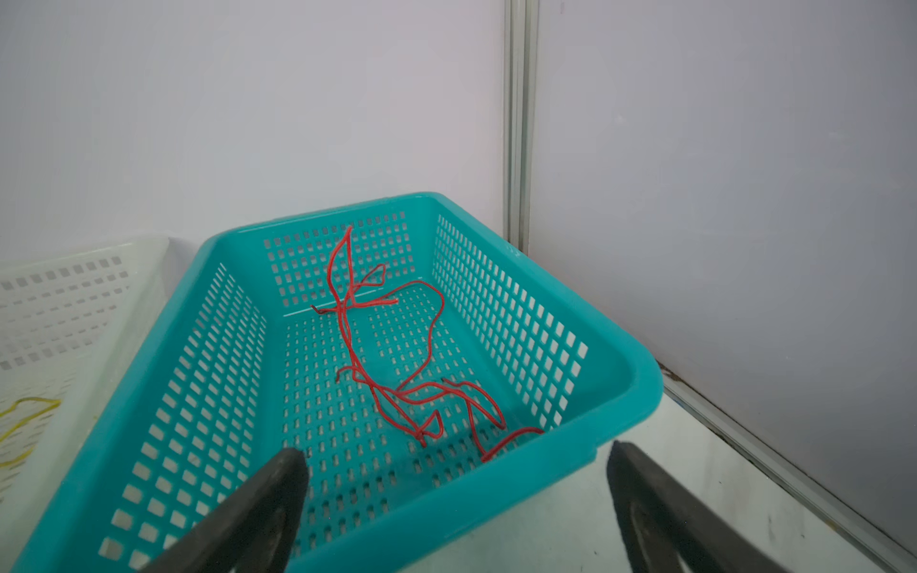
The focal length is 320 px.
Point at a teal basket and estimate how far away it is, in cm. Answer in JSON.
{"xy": [230, 390], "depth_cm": 24.1}
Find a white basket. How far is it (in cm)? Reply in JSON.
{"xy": [81, 305], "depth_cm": 33.7}
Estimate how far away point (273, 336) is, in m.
0.352
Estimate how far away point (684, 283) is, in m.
0.310
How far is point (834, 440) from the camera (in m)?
0.233
